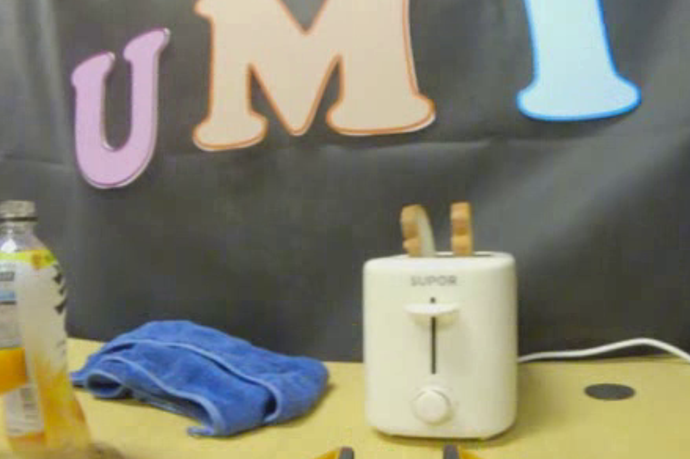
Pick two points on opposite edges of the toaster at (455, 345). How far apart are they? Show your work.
True size ~ 13.0 cm
Edges: (363, 345), (516, 345)
Size in pixels = 516 - 363 = 153 px
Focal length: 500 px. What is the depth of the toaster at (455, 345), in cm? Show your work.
Depth = focal length * true size / size in pixels = 500 * 13.0 / 153 = 42.5 cm
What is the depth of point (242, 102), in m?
0.738
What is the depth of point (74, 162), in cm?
83.2
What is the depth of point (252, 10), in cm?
72.1
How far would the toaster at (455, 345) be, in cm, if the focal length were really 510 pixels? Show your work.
Depth = focal length * true size / size in pixels = 510 * 13.0 / 153 = 43.3 cm
